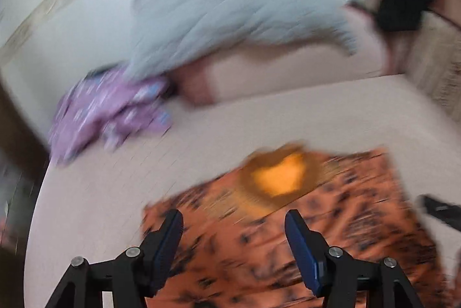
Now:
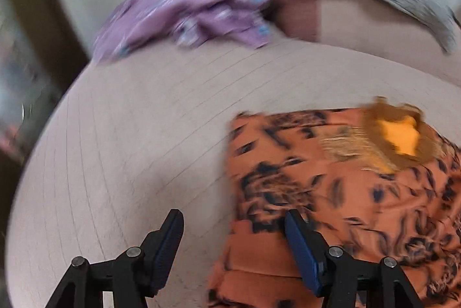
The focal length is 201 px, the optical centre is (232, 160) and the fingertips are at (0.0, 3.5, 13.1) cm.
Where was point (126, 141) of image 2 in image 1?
[90, 231]
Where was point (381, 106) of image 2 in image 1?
[256, 160]
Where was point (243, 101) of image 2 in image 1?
[157, 186]
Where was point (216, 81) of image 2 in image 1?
[137, 174]
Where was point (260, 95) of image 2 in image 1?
[167, 178]
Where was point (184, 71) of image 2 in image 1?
[115, 170]
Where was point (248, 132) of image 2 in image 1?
[149, 219]
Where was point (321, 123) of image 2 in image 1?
[205, 192]
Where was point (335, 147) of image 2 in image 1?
[216, 209]
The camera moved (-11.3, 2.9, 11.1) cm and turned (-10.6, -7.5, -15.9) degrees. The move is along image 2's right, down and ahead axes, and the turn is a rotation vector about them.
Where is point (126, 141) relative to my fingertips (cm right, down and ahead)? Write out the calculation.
Same point in image 1: (90, 231)
Lens distortion: too large to triangulate
Estimated depth ~ 23.4 cm
Right of the camera ~ -13.8 cm
Down from the camera ~ -2.5 cm
Offset = (right, down, depth) - fingertips = (-13.8, -2.5, 23.4) - (0.0, 3.5, 13.1) = (-13.8, -6.0, 10.3) cm
Would the fingertips close on that exact spot? no
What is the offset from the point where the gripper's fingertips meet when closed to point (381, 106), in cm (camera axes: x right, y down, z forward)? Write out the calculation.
Same point in image 1: (256, 160)
Lens distortion: too large to triangulate
Estimated depth ~ 21.0 cm
Right of the camera ~ 20.2 cm
Down from the camera ~ -7.3 cm
Offset = (right, down, depth) - fingertips = (20.2, -7.3, 21.0) - (0.0, 3.5, 13.1) = (20.2, -10.8, 7.9) cm
Would the fingertips close on that exact spot? no
